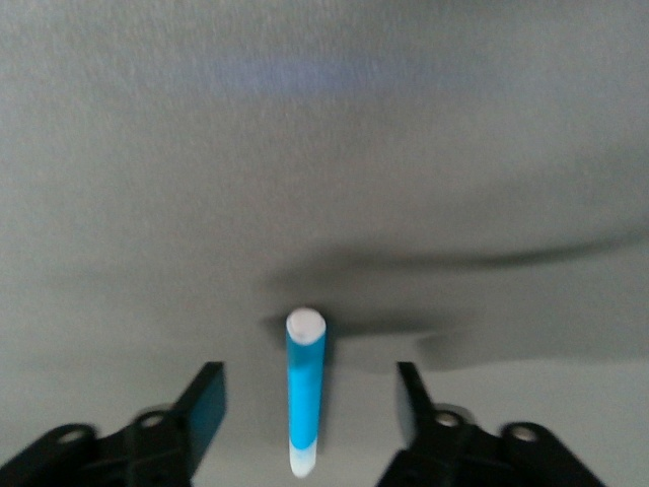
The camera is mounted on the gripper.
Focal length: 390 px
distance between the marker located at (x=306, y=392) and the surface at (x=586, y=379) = 11 cm.
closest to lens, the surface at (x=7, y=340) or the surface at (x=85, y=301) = The surface at (x=85, y=301).
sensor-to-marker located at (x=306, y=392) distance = 16 cm.
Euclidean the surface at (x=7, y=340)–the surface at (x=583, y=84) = 27 cm.
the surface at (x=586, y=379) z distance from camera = 15 cm.
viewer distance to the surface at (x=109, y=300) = 17 cm.
